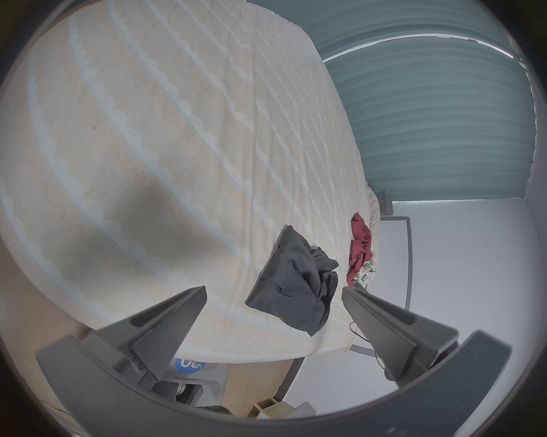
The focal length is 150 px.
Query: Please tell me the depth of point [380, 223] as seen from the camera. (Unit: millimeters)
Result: 1541 mm
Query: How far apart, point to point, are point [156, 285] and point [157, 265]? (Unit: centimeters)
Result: 2.2 cm
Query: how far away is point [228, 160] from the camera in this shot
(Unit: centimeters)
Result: 19.7 cm
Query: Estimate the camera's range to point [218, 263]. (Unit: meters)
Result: 0.181 m
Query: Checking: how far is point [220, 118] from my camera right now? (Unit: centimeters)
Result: 18.4 cm
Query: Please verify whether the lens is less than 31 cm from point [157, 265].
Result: yes
